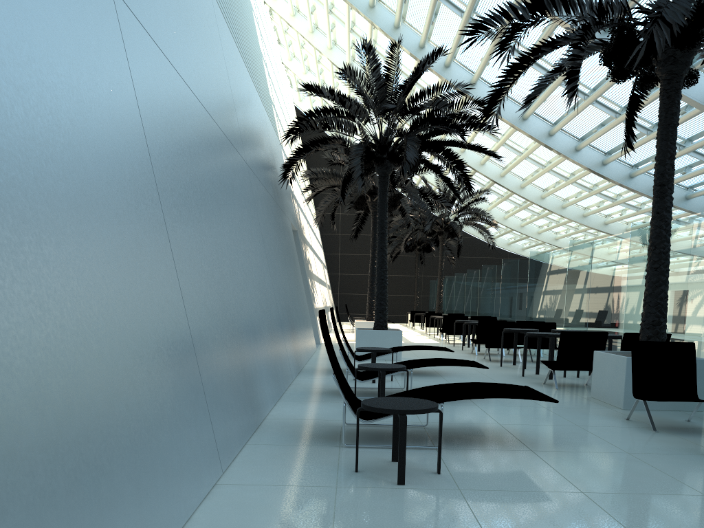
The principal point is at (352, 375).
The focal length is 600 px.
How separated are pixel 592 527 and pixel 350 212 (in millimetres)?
35579

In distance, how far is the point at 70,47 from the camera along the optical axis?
2.96 metres

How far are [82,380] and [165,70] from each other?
3526mm

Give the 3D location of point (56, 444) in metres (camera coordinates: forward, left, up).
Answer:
(2.12, 1.04, -0.24)

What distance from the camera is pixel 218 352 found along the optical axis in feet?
15.7

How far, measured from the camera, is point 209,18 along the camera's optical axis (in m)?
7.90

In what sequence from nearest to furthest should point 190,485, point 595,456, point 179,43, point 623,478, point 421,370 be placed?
point 190,485, point 623,478, point 595,456, point 179,43, point 421,370

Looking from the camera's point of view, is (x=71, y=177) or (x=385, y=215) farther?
(x=385, y=215)

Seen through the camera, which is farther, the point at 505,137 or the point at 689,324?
the point at 505,137

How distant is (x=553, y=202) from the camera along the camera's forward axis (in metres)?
24.8

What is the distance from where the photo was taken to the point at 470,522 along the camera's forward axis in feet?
11.2

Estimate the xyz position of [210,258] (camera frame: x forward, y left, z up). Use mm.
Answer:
(5131, 1215, 999)

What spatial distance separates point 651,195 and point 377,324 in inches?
445

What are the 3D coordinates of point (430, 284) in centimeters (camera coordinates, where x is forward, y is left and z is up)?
(3523, -463, 536)

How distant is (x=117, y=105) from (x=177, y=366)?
5.11 ft

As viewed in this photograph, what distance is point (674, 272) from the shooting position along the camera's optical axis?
9.42 meters

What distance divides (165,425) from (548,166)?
69.0 ft

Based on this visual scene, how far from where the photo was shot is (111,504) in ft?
8.01

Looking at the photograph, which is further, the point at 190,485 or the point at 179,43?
the point at 179,43

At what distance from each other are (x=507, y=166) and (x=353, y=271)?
14760 mm

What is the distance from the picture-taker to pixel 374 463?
4612mm

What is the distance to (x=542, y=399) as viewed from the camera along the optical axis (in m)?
5.03

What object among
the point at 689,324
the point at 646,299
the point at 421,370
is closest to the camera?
the point at 646,299
